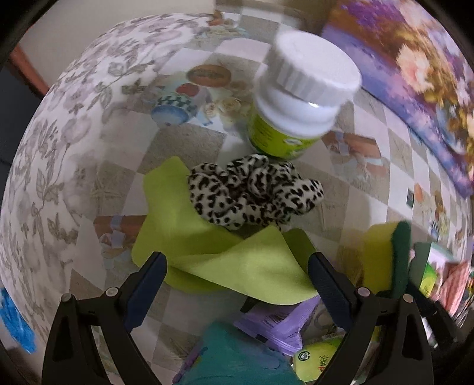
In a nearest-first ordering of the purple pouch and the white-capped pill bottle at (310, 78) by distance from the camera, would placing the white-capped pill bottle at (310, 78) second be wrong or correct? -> wrong
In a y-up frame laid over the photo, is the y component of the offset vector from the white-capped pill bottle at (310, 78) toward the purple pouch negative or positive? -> negative
